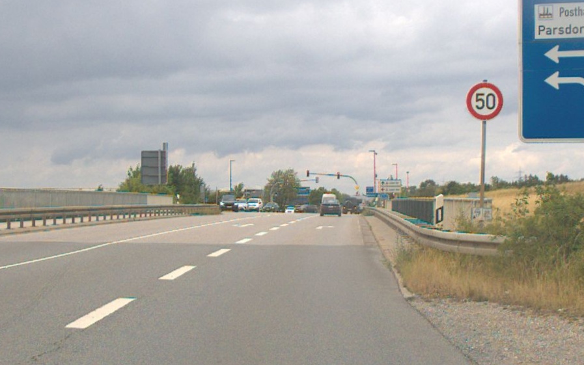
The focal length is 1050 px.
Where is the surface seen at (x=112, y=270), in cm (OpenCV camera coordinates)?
(-309, 146, 1802)

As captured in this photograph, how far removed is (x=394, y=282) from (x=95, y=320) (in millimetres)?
6492

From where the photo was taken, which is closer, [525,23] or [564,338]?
[564,338]

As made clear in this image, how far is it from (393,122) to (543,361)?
8.17m

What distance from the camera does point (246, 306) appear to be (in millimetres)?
13092

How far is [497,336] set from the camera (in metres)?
11.1

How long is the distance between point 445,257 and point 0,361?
32.5 ft

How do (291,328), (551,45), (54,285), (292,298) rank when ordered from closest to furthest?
(291,328)
(292,298)
(54,285)
(551,45)

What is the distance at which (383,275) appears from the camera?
18.0 metres

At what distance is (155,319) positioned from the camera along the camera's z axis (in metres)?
11.7

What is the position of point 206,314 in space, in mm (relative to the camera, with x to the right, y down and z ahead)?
(-1002, 1466, 12237)

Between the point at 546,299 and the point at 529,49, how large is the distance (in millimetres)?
5313

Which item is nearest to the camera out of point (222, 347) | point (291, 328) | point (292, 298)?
point (222, 347)

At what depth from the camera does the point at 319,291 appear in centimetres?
1507

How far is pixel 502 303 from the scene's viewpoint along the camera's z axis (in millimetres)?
13002

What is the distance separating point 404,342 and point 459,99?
7351 millimetres

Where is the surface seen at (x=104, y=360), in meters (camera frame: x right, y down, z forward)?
(-1.60, 1.45, 8.92)

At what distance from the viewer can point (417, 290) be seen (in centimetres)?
1505

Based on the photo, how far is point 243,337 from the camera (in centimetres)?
1046

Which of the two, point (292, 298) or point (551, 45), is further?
point (551, 45)

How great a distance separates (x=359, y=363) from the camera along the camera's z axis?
29.5ft

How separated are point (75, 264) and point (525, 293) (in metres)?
9.21

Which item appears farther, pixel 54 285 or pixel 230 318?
pixel 54 285
